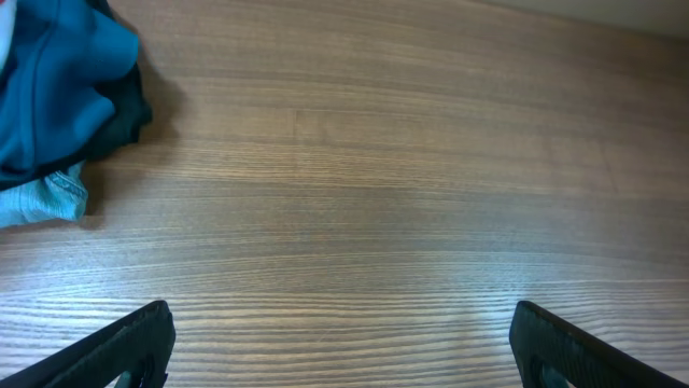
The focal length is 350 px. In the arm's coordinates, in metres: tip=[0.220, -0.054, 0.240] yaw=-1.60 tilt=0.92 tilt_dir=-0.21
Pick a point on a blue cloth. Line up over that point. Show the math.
Blue cloth: at (48, 198)
Spot straight below the gripper: (279, 347)
Error right in the image ≈ -0.203 m
Error up in the image ≈ 0.110 m
Image right, in the arm's axes = (cos(yaw), sin(yaw)) = (cos(-1.60), sin(-1.60)) = (-0.029, -1.000)
Image up, in the arm's axes = (-sin(yaw), cos(yaw)) = (1.000, -0.029)
Move = error right × image right + error up × image up = -0.203 × (-0.029, -1.000) + 0.110 × (1.000, -0.029) = (0.116, 0.200) m
Goal = tip + move = (0.220, -0.054) + (0.116, 0.200) = (0.336, 0.146) m
Distance to move = √(0.116² + 0.200²) = 0.231 m
Lined up before the move (within 0.02 m)? 0.231 ≥ 0.02, so no
